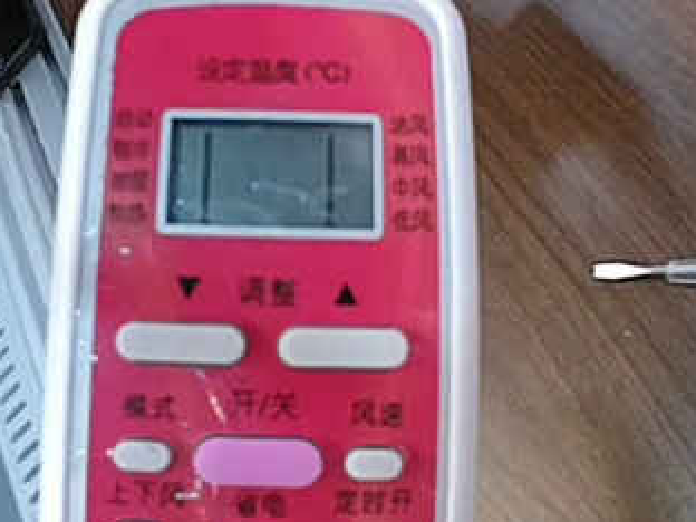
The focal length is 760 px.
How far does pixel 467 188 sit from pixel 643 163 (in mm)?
156

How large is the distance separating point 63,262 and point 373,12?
2.00 inches

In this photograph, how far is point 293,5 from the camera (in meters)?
0.095

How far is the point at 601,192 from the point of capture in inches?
9.10

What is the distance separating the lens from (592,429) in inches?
8.40

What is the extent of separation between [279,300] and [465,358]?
0.023 m

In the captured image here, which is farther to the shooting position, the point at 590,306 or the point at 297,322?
the point at 590,306

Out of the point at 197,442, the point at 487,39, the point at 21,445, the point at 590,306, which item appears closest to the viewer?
the point at 197,442

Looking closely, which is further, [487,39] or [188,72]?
[487,39]

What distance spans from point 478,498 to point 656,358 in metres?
0.068

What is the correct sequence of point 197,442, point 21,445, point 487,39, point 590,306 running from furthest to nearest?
point 21,445, point 487,39, point 590,306, point 197,442

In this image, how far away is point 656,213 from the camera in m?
0.221

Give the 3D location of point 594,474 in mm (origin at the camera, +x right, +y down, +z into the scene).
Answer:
(73, 62, 210)

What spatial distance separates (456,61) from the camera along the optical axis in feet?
0.314

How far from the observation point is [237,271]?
8.7 cm

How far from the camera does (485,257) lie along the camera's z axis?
24.5 cm

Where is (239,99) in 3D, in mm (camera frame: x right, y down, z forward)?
(-13, -20, 91)

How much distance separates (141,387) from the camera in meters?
0.084

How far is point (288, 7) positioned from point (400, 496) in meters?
0.062

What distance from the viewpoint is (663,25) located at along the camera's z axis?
0.765 feet

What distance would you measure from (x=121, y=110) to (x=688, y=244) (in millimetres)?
180

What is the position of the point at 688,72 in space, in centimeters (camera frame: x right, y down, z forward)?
(11.2, -5.9, 22.5)

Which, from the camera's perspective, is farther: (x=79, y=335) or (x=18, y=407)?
(x=18, y=407)
